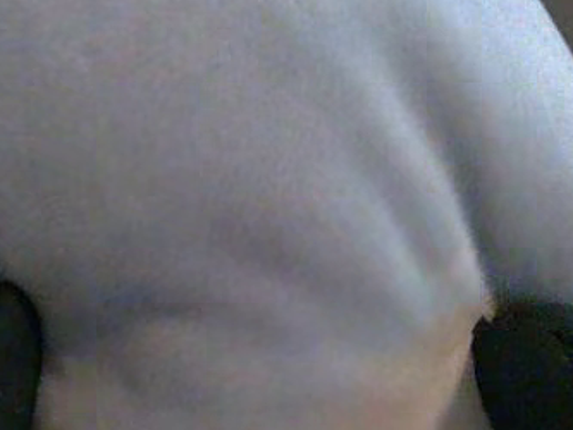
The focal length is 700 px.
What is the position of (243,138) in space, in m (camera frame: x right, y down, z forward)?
(-0.005, -0.009, 0.083)

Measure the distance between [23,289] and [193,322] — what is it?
2.3cm

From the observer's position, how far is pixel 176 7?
8.0cm

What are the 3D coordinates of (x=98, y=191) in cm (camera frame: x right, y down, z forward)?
(-2.2, -0.3, 8.2)

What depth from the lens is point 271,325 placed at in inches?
3.47

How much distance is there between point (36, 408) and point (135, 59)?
48mm

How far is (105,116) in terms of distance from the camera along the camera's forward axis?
0.080 meters

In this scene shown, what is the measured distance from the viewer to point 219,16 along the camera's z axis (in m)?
0.081

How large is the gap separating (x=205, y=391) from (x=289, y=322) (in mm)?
14

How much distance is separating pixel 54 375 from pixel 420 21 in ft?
0.214

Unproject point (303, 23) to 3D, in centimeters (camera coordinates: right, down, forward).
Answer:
(0.2, -2.2, 8.4)

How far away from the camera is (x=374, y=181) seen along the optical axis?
0.090m

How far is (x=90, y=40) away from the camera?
7.8 cm

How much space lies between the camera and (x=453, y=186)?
3.77 inches

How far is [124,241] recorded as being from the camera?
8.4 centimetres

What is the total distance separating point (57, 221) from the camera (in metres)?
0.083
